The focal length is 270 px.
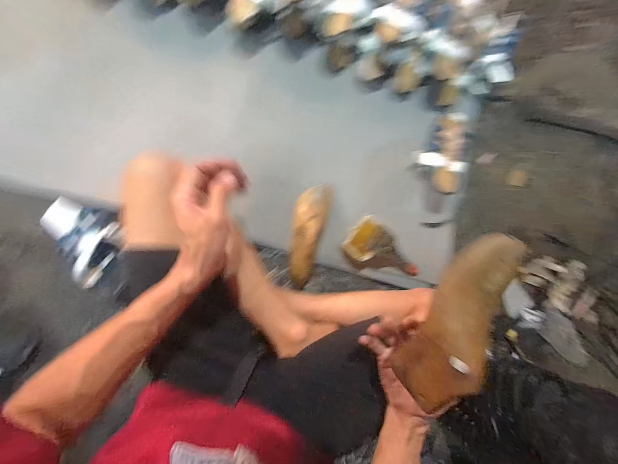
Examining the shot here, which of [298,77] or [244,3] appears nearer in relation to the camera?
[244,3]

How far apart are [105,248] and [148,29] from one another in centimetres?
52.2

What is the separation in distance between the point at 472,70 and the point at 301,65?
0.421m

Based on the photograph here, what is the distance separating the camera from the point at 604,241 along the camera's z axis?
78.0 cm

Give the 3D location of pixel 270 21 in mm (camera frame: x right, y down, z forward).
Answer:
(-85, -473, 608)

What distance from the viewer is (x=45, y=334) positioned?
547 millimetres

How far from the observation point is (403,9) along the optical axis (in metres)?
0.608

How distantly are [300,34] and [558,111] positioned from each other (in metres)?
0.880

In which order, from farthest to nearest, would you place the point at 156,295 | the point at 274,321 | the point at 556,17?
1. the point at 556,17
2. the point at 274,321
3. the point at 156,295

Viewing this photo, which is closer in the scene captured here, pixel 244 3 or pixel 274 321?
pixel 274 321

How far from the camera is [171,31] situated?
63.4cm

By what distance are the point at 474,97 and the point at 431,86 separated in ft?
0.372

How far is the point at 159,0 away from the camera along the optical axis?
606mm

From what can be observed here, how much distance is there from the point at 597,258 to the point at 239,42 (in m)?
1.170

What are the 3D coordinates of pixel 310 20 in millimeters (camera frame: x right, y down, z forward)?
(3, -483, 618)

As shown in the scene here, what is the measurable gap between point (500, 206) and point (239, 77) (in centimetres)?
82.6

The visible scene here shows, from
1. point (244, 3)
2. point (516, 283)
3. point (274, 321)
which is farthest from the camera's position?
point (516, 283)

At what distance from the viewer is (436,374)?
301mm

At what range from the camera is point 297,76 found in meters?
0.685

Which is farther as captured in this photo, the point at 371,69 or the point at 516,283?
the point at 516,283

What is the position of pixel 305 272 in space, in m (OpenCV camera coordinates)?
(-0.007, 0.093, 0.616)

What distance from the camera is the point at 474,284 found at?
261 millimetres

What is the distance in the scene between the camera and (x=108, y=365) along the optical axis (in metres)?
0.302
